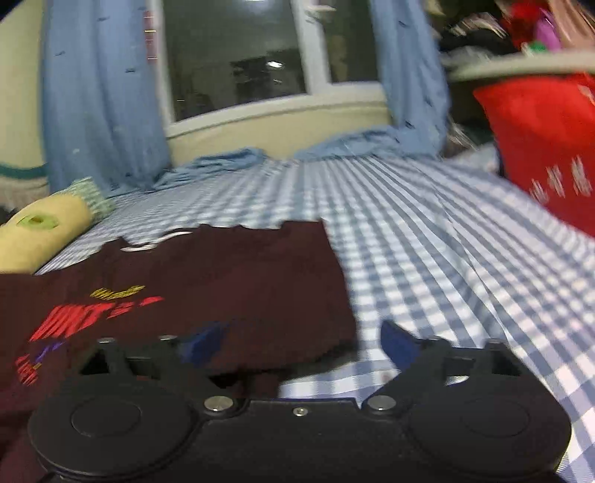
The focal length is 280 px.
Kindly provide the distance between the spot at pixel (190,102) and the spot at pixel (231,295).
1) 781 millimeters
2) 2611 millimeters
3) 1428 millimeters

3)

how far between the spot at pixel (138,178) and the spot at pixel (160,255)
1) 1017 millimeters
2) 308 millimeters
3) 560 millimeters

1)

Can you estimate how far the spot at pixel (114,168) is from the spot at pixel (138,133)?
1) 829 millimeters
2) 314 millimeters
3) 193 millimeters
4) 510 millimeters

2)

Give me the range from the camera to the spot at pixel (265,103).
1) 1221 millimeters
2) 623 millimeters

1)

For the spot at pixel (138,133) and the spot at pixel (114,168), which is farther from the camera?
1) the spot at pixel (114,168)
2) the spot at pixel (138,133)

1)

